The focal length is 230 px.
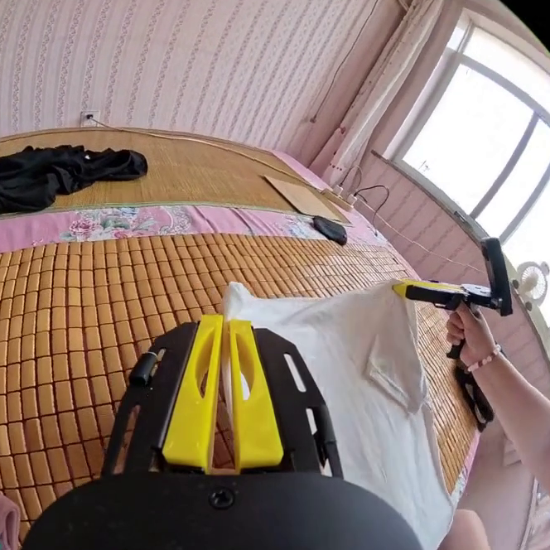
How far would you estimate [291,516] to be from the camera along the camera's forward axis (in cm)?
3.5

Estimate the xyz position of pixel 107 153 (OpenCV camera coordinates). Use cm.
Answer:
(-55.3, -45.7, 63.0)

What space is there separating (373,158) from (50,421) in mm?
2417

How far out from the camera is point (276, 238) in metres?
0.730

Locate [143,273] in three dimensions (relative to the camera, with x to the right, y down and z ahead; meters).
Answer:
(-0.250, -0.009, 0.403)

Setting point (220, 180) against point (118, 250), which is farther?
point (220, 180)

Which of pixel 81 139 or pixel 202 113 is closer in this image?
pixel 81 139

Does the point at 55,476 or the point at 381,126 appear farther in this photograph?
the point at 381,126

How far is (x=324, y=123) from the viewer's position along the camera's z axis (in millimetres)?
1861

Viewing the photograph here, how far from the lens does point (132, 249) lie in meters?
0.433

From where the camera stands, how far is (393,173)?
1.801 metres

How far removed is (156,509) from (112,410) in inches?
11.17

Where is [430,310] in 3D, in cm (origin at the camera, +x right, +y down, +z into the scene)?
(75.0, 13.6, 99.9)

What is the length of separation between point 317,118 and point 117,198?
6.116ft

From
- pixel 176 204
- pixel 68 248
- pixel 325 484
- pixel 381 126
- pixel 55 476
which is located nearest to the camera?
pixel 325 484

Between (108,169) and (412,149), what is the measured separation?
230.7 centimetres

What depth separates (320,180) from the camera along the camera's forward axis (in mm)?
1607

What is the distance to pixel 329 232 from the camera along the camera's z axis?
37.36 inches

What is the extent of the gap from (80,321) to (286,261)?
1.696 ft

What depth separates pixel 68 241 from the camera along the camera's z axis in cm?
36.6

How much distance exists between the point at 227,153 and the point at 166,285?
42.77 inches

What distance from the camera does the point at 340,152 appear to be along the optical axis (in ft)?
6.095

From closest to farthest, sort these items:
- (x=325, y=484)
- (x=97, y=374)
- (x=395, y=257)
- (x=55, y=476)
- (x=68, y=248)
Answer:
1. (x=325, y=484)
2. (x=55, y=476)
3. (x=97, y=374)
4. (x=68, y=248)
5. (x=395, y=257)
